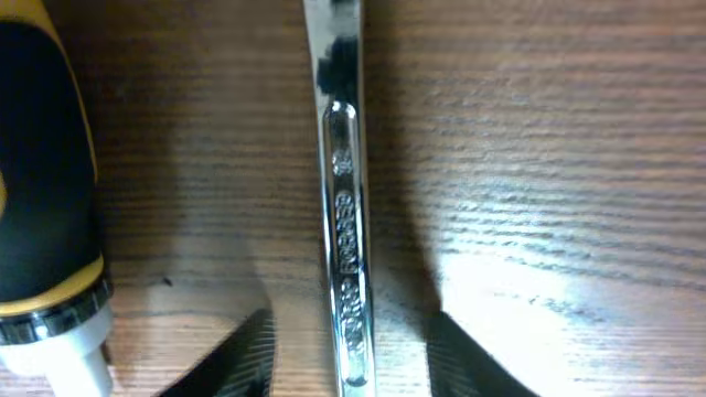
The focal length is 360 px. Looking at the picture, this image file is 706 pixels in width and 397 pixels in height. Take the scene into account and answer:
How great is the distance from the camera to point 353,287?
0.088 metres

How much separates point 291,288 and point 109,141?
0.056m

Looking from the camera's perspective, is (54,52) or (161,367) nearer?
(54,52)

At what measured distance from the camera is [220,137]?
0.080 metres

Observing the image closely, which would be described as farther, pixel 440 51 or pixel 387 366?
pixel 387 366

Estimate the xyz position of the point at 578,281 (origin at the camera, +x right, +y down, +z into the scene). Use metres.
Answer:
(0.059, 0.022, 0.092)

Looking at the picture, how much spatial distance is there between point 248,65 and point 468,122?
48mm

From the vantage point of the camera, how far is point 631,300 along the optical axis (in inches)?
3.67

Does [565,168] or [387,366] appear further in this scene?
[387,366]

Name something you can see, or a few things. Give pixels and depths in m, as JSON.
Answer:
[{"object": "black-and-yellow screwdriver", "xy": [45, 189], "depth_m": 0.064}, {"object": "chrome wrench", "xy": [344, 199], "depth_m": 0.080}]

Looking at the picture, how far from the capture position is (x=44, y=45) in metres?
0.061

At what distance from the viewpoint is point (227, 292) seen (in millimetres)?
95

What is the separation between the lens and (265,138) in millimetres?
80

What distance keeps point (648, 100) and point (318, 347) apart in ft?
0.327

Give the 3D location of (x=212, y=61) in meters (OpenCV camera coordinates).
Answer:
(-0.029, -0.028, 0.074)

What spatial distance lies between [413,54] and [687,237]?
81mm

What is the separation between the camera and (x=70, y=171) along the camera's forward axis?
0.068m

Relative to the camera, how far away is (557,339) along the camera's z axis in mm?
98
